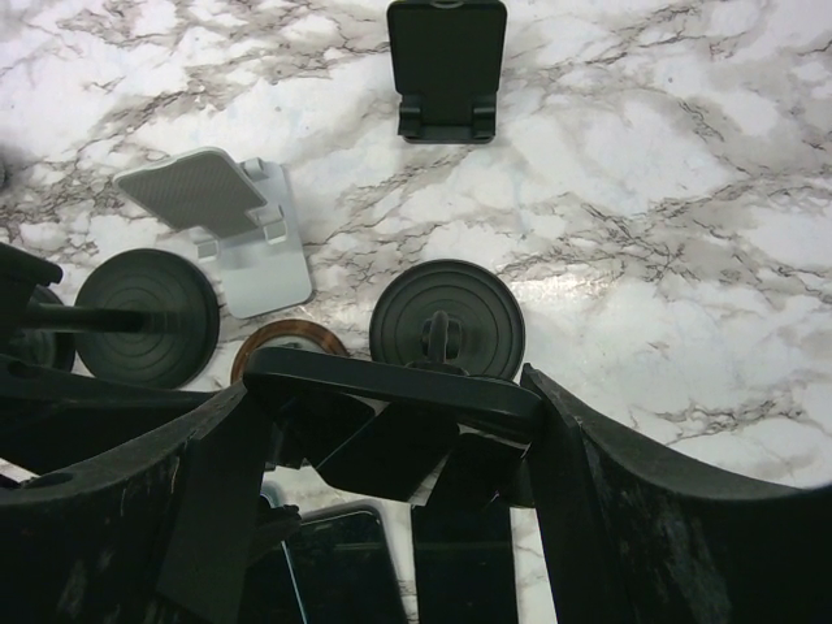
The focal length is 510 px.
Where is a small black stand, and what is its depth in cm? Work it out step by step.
Location: (446, 44)
Edge pixels: (394, 71), (499, 71)
Size in pixels = 499 - 394 = 105 px
Real size ≈ 6.7 cm
Depth = focal length · real size / size in pixels = 510 · 6.7 / 105 = 32.5 cm
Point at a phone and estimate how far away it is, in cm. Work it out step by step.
Location: (463, 555)
Edge pixels: (412, 528), (511, 529)
Size in pixels = √((511 - 412)² + (529 - 528)²) = 99 px
Real size ≈ 7.1 cm
Depth = focal length · real size / size in pixels = 510 · 7.1 / 99 = 36.6 cm
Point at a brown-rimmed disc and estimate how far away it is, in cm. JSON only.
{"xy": [295, 334], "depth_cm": 37.7}
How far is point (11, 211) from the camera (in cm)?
40.7
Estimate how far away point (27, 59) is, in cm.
41.1
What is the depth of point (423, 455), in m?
0.138
